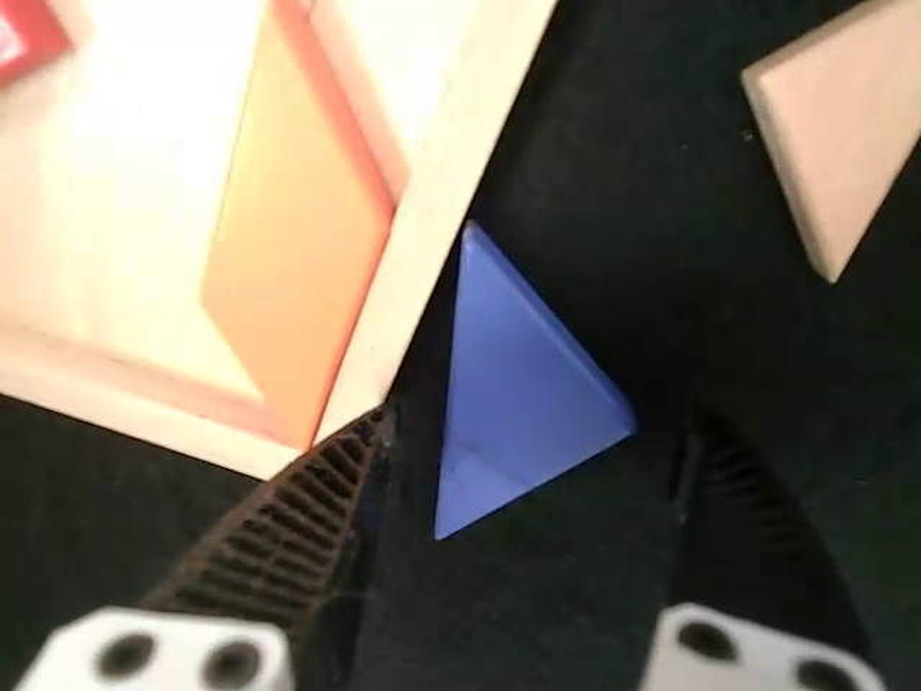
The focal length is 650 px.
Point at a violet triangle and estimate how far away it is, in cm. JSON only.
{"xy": [513, 383], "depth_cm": 12.1}
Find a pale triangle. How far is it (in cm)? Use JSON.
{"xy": [836, 130], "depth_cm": 9.7}
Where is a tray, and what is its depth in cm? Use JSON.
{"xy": [461, 187], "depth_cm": 10.2}
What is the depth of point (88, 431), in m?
0.13
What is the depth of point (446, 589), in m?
0.15
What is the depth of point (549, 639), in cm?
16.1
